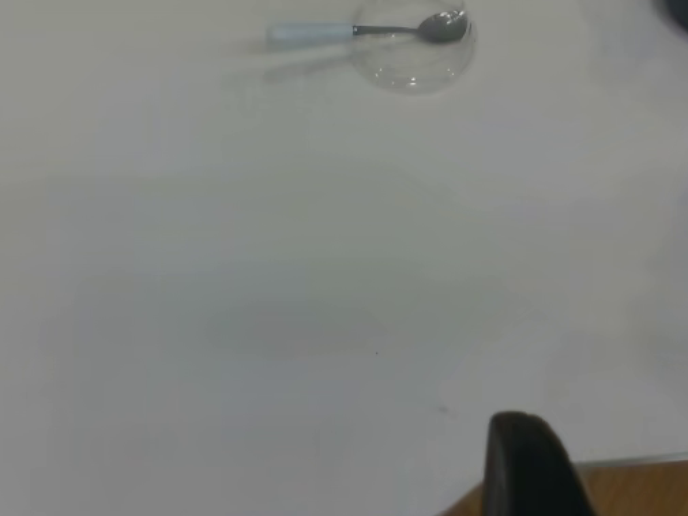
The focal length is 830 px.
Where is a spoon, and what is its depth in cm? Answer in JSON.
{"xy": [446, 26], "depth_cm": 58.8}
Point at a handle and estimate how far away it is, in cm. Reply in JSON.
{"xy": [297, 33], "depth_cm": 58.7}
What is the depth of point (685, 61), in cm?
57.8
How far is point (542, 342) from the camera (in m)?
0.492
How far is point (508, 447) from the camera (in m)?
0.112
